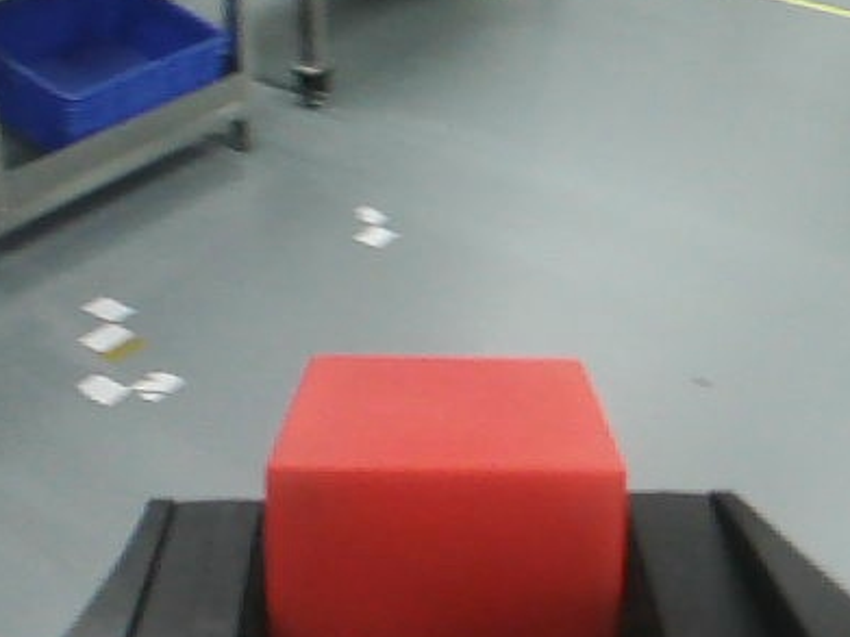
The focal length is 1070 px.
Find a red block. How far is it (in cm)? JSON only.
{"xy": [446, 494], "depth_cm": 10.3}
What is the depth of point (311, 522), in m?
0.104
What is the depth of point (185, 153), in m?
2.269
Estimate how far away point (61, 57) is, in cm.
207.4
